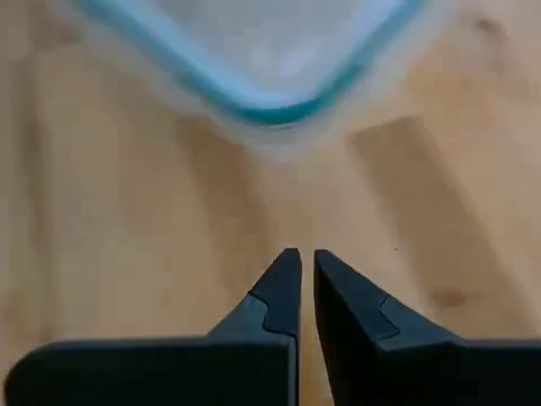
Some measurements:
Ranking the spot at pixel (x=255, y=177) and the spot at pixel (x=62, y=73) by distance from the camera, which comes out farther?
Comparing the spot at pixel (x=255, y=177) with the spot at pixel (x=62, y=73), the object at greater depth is the spot at pixel (x=62, y=73).
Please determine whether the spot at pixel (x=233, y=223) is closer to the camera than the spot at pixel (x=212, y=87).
Yes
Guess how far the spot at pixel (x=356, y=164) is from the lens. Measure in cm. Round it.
The depth at the spot at pixel (x=356, y=164) is 20 centimetres.
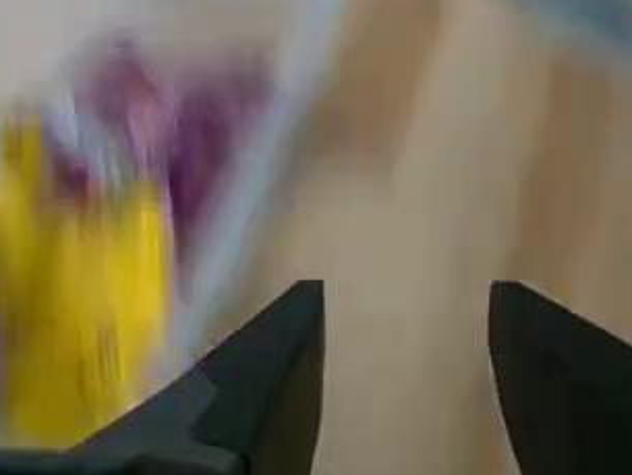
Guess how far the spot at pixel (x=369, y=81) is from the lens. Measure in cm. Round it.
The depth at the spot at pixel (x=369, y=81) is 30 centimetres.
